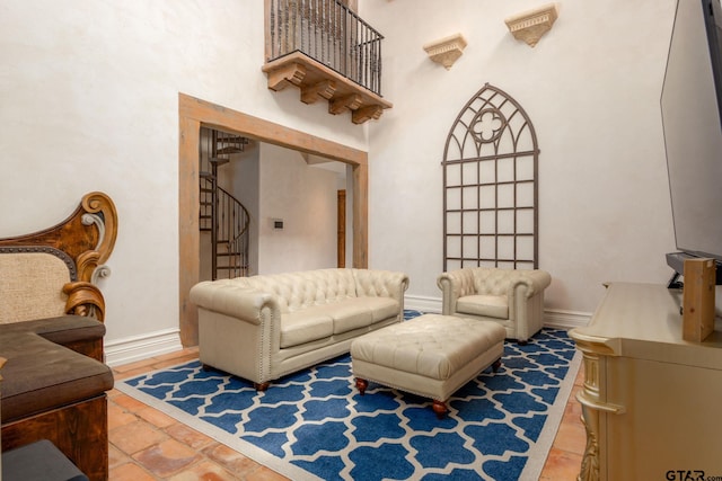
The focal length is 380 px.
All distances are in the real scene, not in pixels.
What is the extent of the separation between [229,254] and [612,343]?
6.08 metres

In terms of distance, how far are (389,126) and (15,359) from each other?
481 centimetres

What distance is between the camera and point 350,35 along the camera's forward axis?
17.1 ft

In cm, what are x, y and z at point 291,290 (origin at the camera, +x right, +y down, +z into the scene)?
(-63, 45, 341)

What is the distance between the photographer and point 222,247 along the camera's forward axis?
6602 mm

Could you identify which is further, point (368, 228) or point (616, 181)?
point (368, 228)

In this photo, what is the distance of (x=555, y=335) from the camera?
3824 millimetres

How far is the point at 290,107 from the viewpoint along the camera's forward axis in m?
4.34

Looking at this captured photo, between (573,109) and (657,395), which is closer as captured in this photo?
(657,395)

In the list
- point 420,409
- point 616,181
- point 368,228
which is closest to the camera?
point 420,409

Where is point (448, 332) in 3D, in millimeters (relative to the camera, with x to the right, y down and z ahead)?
(582, 615, 2506)

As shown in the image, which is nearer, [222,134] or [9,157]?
[9,157]

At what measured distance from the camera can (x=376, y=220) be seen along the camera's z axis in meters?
5.57

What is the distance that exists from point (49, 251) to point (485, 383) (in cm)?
303

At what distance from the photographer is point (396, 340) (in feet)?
7.68

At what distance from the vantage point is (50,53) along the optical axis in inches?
103

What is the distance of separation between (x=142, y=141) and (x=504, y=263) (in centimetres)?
391

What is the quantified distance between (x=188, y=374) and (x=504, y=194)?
3.76 metres

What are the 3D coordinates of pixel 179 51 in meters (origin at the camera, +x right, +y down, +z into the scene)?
(-1.59, -1.66, 3.30)

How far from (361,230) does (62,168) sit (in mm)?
3598

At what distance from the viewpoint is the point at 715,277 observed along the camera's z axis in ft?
3.51

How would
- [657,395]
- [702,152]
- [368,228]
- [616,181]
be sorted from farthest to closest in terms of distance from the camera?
[368,228], [616,181], [702,152], [657,395]

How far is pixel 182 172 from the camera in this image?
10.9 ft
